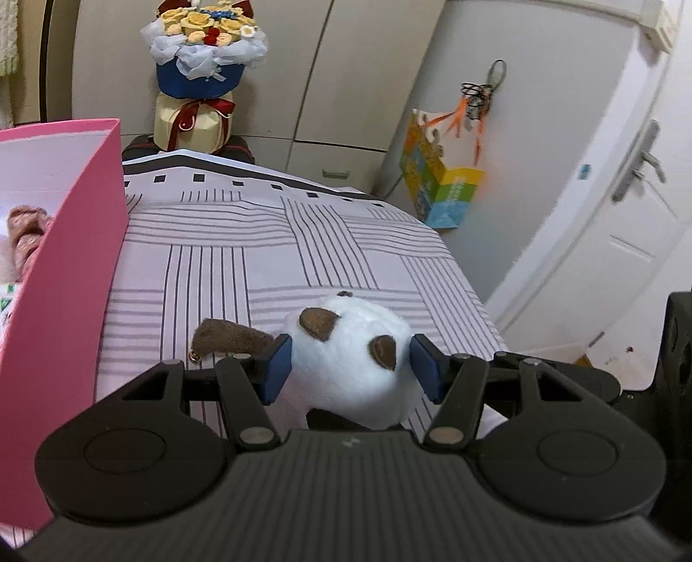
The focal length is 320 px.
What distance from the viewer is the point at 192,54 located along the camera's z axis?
0.44m

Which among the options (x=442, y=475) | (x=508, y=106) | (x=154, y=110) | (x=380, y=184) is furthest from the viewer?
(x=380, y=184)

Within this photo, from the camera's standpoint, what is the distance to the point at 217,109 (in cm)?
61.2

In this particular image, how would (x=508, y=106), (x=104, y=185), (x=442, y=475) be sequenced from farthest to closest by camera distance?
(x=508, y=106) → (x=104, y=185) → (x=442, y=475)

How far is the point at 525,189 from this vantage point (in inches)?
23.44

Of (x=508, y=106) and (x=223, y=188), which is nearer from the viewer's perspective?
(x=223, y=188)

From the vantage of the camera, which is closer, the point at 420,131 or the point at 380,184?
the point at 420,131

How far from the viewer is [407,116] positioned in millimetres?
1004

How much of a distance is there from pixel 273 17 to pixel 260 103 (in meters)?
0.26

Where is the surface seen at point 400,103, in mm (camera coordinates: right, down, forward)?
(173, -546, 975)

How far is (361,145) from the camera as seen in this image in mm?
1051

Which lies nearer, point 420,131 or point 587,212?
point 587,212

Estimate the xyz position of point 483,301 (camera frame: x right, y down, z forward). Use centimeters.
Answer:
(31.7, 8.2, 71.2)

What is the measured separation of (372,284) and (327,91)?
77.1 cm

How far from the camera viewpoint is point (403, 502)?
0.135 feet

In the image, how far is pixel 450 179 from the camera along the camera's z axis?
66.5cm

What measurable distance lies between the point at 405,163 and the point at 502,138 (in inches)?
11.70

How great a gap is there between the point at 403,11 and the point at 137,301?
1.00m

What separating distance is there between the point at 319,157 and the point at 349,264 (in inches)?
30.93

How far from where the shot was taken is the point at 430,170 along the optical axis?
70.6 centimetres

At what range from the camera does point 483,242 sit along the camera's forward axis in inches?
28.04

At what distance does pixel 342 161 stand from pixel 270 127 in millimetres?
287

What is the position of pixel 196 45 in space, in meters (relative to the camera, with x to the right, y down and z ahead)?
(-0.280, -0.408, 0.439)
